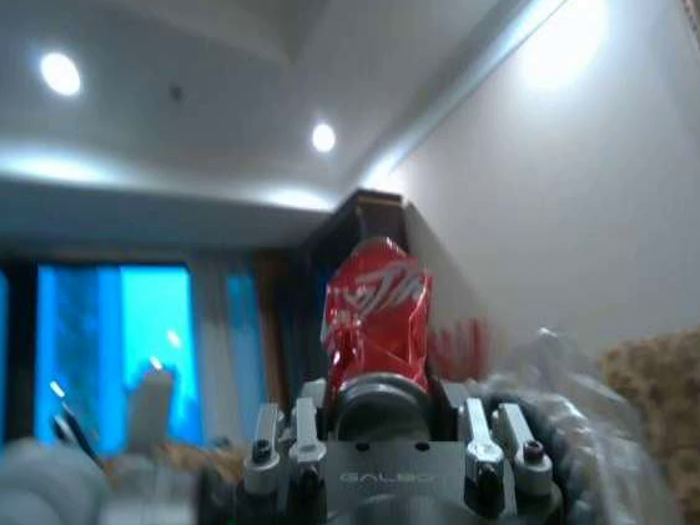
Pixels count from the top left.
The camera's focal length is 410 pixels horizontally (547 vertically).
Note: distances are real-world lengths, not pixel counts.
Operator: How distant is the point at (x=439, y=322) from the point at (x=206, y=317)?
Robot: about 1.90 meters
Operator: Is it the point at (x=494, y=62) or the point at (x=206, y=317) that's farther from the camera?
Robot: the point at (x=206, y=317)
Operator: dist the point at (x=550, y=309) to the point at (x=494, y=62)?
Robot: about 1.11 meters
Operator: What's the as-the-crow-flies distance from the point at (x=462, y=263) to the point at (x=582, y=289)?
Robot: about 0.73 meters
